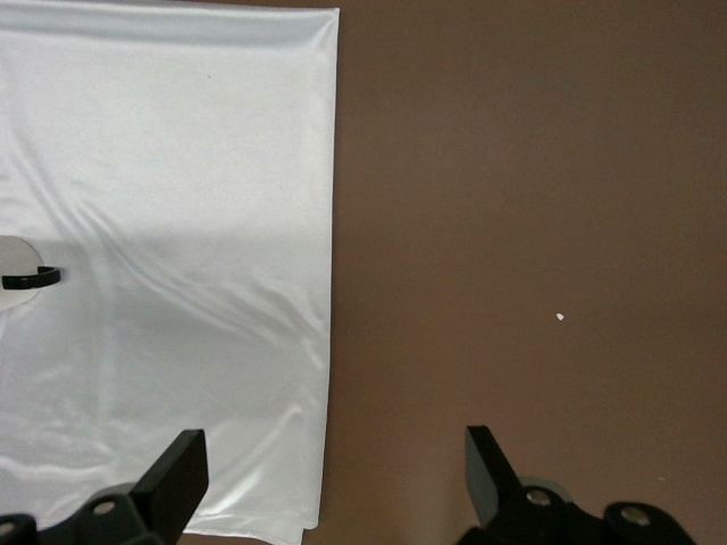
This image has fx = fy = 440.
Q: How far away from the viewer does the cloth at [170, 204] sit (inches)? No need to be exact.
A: 21 inches
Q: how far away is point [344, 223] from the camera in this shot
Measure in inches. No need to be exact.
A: 21 inches
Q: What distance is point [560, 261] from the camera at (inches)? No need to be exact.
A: 22 inches
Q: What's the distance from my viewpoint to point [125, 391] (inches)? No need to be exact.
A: 23 inches
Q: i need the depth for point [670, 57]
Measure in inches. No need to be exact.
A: 20 inches
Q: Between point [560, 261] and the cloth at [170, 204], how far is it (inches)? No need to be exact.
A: 19 inches
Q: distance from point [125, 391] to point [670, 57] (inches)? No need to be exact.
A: 31 inches
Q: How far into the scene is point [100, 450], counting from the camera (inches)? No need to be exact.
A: 24 inches
